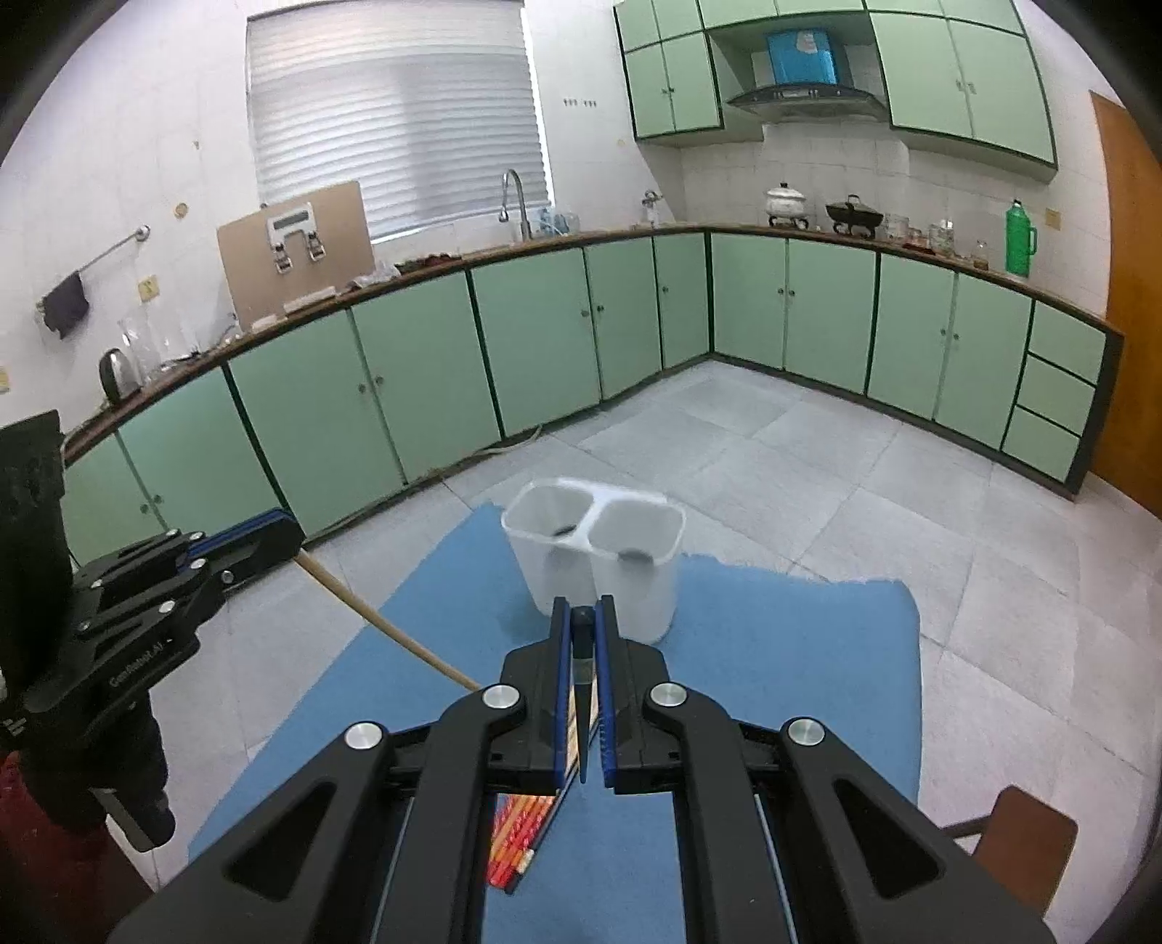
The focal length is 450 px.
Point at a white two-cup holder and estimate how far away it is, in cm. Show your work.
Location: (603, 552)
Edge pixels: (508, 541), (677, 573)
Size in pixels = sqrt((677 - 508)^2 + (573 - 541)^2) = 172 px
Actual size ≈ 14.0 cm
Distance = focal length * actual size / size in pixels = 450 * 14.0 / 172 = 36.6 cm
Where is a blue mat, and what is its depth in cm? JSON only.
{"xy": [784, 653], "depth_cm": 36.2}
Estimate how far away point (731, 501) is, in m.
1.356
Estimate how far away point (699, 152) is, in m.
2.208
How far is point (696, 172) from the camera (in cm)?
231.7
